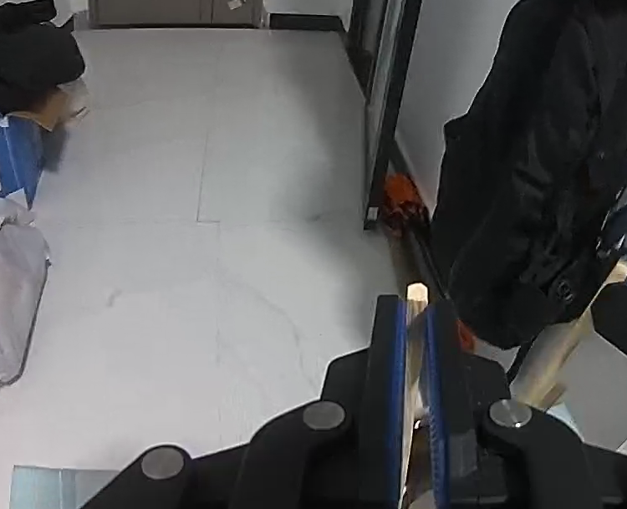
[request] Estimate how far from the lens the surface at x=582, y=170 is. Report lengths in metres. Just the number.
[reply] 0.444
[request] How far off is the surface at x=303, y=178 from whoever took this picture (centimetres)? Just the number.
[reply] 136.3
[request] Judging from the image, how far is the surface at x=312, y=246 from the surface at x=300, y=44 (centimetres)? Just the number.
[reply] 129.9
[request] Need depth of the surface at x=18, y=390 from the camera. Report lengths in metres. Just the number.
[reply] 0.808
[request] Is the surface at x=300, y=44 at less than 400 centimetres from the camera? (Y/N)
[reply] Y.
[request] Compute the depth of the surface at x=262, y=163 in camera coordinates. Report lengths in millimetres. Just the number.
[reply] 1402
